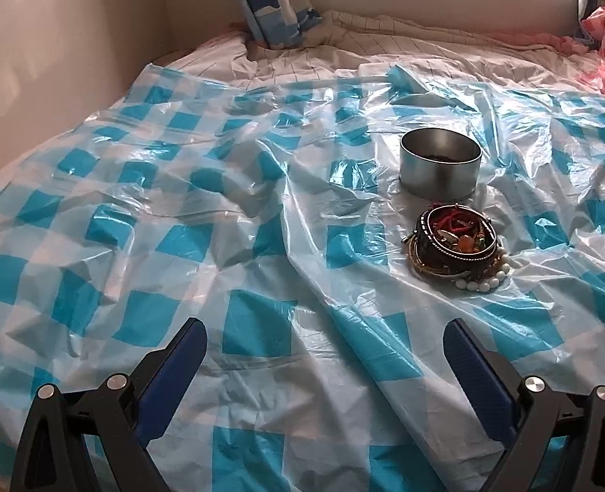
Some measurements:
**Judging by depth only, is the blue checked plastic sheet at (248, 262) nearer to the viewer than the spot at (222, 149)? (Y/N)**
Y

**Depth to the spot at (236, 427), please.**
About 16.6 cm

**the depth at the spot at (393, 295)?**
About 20.6 cm

**Let me know the depth of the spot at (264, 14).**
About 74.9 cm

**What distance is the spot at (456, 458) from the camera at?**
About 11.8 cm

**What's the as-the-crow-flies distance from the spot at (222, 149) to the blue checked plastic sheet at (248, 262)?**
About 25.5 cm

**ok so the spot at (162, 39) and the spot at (407, 69), which one is further away from the camera in this shot**
The spot at (162, 39)

**what is distance between the spot at (393, 295) and the spot at (456, 458)**
About 12.6 cm

